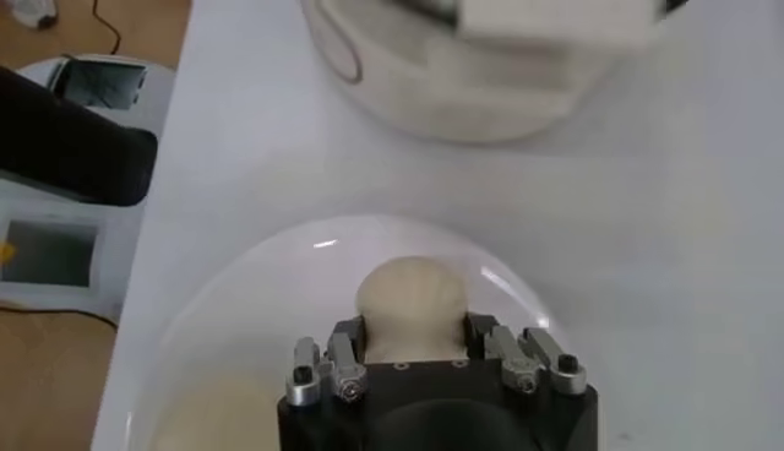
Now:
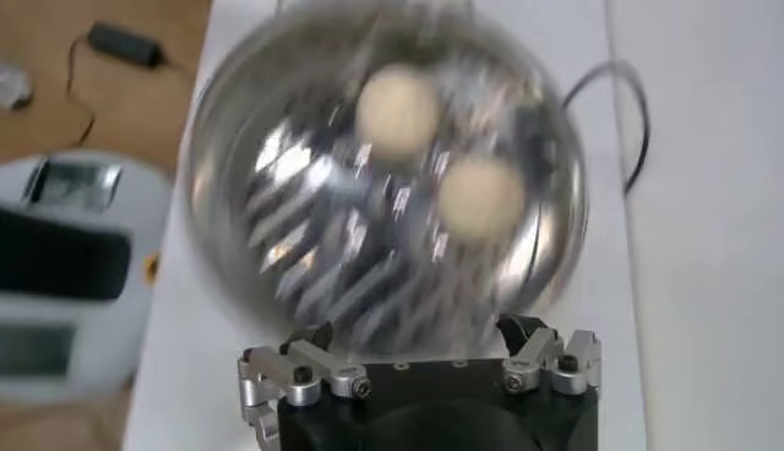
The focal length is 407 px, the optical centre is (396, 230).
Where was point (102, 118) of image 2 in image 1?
[129, 37]
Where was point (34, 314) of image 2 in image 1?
[56, 213]
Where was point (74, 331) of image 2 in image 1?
[96, 234]
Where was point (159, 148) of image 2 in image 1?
hidden
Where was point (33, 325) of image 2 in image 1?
[54, 225]
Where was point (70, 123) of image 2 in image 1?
[97, 41]
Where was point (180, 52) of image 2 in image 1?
out of view
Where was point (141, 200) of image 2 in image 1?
[169, 100]
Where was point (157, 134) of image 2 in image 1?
hidden
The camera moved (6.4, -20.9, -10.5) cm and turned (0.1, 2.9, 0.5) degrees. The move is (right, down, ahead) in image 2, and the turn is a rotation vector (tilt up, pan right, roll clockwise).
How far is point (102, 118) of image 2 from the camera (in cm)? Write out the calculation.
Same point in image 1: (129, 37)
Lens distortion: small
Corrected for the turn = (129, 37) rotated by (-0.1, -2.9, -0.5) degrees = (97, 33)
Parallax in y = 33 - 118 = -85 px
Pixels from centre = 33 - 230 = -197 px
Depth = (focal length * move down - pixels from centre * move ahead) / parallax = (407 * (-20.9) - (-197) * (-10.5)) / (-85) = (-8506.3 - 2068.5) / (-85) = -10574.8 / (-85) = 124.4 cm
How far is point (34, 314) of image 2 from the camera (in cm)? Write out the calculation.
Same point in image 1: (56, 213)
Lens distortion: small
Corrected for the turn = (56, 213) rotated by (-0.1, -2.9, -0.5) degrees = (19, 216)
Parallax in y = 216 - 314 = -98 px
Pixels from centre = 216 - 230 = -14 px
Depth = (focal length * move down - pixels from centre * move ahead) / parallax = (407 * (-20.9) - (-14) * (-10.5)) / (-98) = (-8506.3 - 147) / (-98) = -8653.3 / (-98) = 88.3 cm
